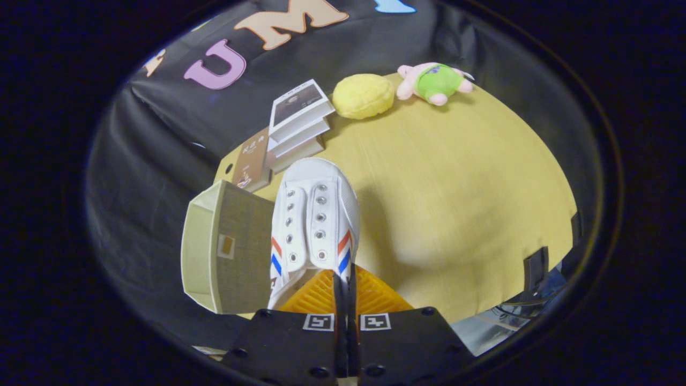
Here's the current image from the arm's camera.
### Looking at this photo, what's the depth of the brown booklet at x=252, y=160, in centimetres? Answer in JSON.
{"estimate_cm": 50.1}

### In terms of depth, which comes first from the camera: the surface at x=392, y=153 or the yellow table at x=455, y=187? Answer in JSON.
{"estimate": "yellow table at x=455, y=187"}

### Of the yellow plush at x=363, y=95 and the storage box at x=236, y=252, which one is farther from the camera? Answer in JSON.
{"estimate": "yellow plush"}

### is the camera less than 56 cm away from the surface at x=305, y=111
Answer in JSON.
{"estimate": true}

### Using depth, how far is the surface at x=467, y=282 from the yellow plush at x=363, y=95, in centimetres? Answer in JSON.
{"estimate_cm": 47.7}

